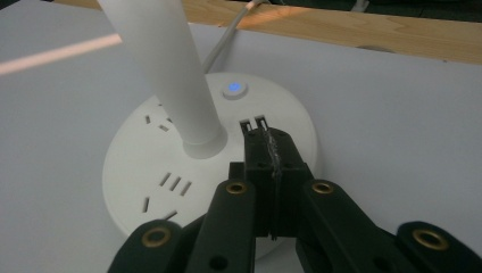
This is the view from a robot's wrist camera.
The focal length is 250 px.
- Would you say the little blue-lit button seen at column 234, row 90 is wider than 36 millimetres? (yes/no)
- no
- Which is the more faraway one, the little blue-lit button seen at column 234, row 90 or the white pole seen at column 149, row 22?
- the little blue-lit button
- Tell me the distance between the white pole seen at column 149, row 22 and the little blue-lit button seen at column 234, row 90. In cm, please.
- about 8.2 centimetres
